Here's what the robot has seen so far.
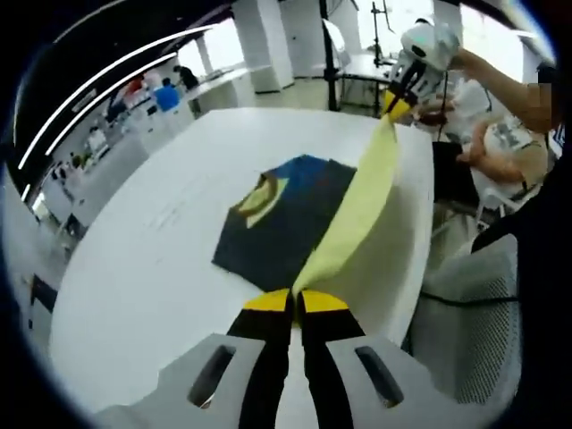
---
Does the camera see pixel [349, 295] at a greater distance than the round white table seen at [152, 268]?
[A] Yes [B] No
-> B
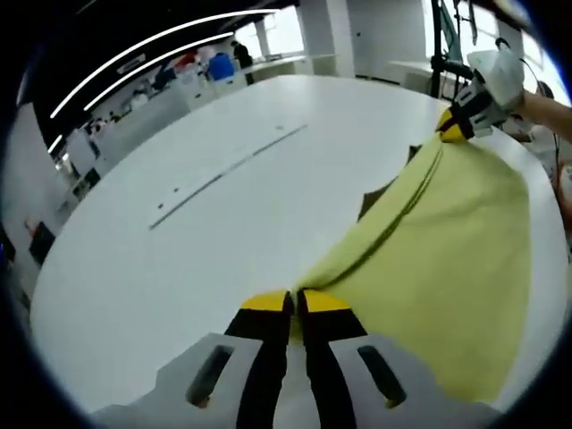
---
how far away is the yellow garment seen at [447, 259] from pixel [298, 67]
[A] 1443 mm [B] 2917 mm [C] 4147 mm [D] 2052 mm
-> B
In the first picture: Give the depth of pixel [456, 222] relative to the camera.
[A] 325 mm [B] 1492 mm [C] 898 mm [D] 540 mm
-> C
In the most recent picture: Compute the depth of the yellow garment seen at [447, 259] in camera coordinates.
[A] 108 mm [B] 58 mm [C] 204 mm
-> A
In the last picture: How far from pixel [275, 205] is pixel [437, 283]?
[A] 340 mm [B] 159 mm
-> B
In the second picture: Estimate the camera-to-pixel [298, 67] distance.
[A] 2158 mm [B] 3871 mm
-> A
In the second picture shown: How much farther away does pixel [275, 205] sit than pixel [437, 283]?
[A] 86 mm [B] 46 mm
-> A
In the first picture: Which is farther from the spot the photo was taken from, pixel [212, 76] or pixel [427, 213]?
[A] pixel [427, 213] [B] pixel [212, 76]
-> B
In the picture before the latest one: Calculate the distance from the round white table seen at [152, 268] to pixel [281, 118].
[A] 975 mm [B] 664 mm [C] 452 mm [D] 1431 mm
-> B
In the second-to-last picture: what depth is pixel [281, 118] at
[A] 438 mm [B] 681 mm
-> B
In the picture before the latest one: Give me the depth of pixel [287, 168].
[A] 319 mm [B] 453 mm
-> B
